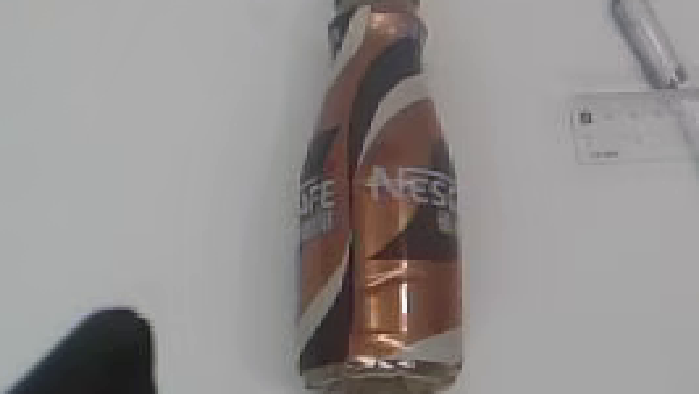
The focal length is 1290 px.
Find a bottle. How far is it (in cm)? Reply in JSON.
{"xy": [374, 195], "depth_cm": 43.7}
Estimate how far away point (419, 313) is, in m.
0.424
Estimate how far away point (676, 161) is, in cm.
51.6
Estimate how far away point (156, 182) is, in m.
0.483
